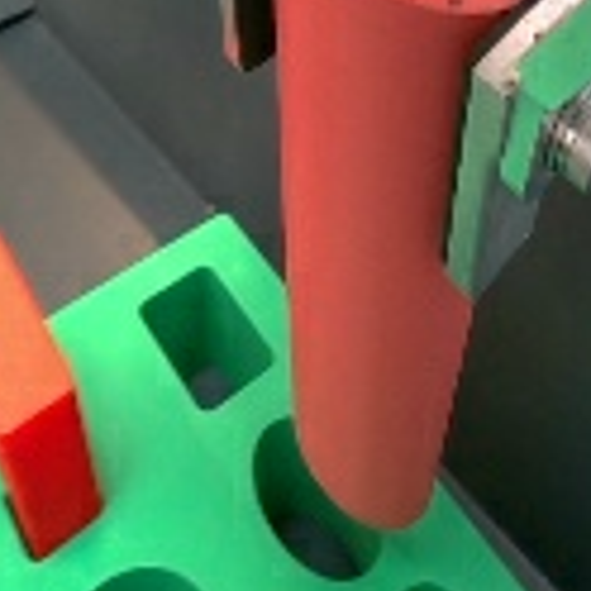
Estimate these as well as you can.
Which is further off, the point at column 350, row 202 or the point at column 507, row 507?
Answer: the point at column 507, row 507
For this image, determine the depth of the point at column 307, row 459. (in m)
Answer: approximately 0.221 m
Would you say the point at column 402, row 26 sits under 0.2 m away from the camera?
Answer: yes
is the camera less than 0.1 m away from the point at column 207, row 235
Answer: no
